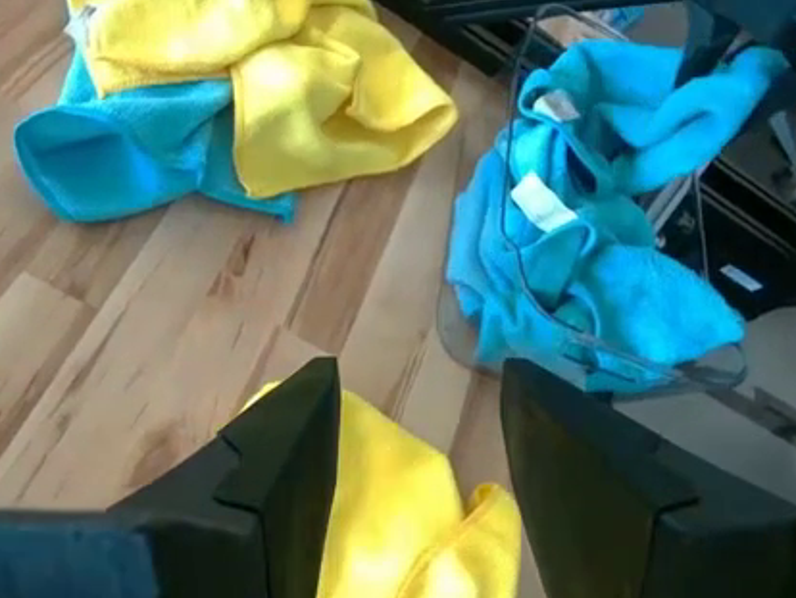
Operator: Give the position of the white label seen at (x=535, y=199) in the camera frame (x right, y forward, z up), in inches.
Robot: (3.8, 14.5, 1.9)
